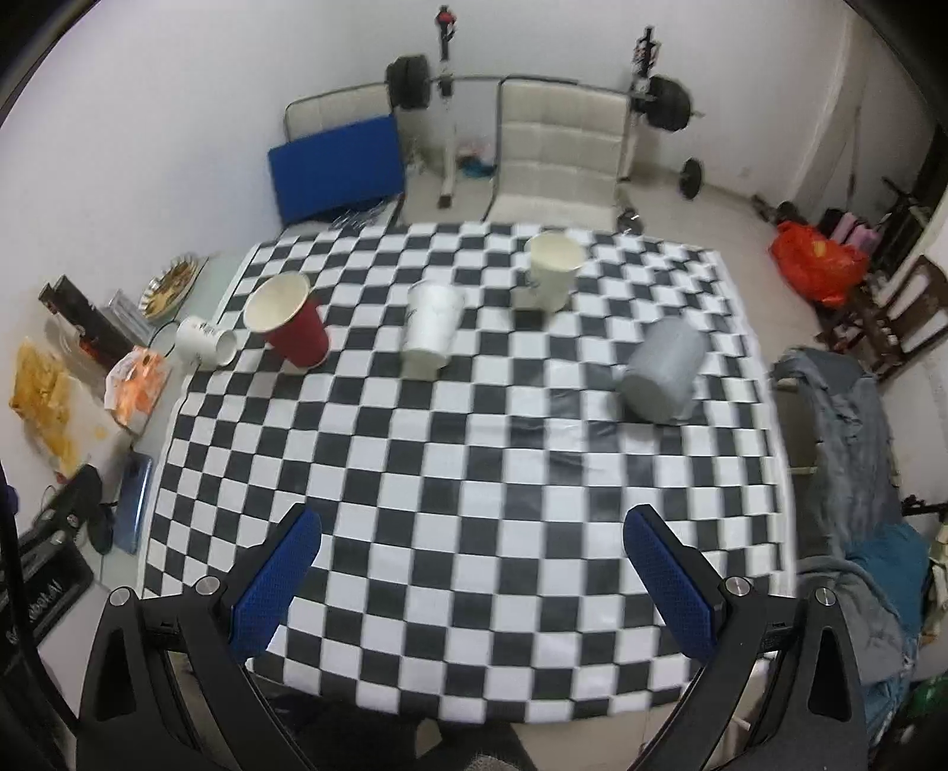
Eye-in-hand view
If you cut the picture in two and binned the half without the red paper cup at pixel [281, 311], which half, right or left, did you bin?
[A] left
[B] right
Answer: [B] right
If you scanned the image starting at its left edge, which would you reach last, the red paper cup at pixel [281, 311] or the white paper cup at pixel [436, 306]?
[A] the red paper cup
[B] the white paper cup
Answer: [B] the white paper cup
